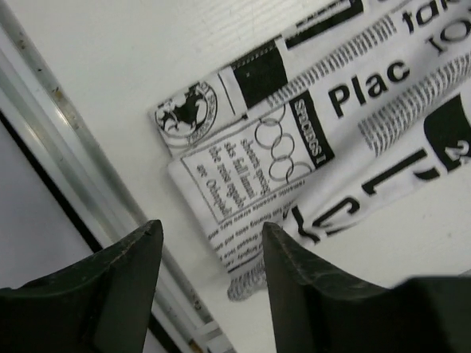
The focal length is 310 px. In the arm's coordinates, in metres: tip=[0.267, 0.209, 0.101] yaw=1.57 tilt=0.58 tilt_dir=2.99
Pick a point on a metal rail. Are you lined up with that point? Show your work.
Metal rail: at (53, 119)
Where the gripper would land: (205, 185)
Error right in the picture ≈ -0.103 m
Error up in the picture ≈ 0.045 m
Picture right, in the arm's axes = (cos(yaw), sin(yaw)) = (cos(1.57), sin(1.57)) = (0.001, 1.000)
Picture up, in the arm's axes = (-sin(yaw), cos(yaw)) = (-1.000, 0.001)
Move = error right * picture right + error up * picture up = -0.103 * (0.001, 1.000) + 0.045 * (-1.000, 0.001) = (-0.045, -0.103) m
New position = tip + move = (0.267, 0.209) + (-0.045, -0.103) = (0.222, 0.106) m
Distance to move = sqrt((-0.045)^2 + (-0.103)^2) = 0.112 m
Lined up (within 0.02 m)? 0.112 >= 0.02, so no
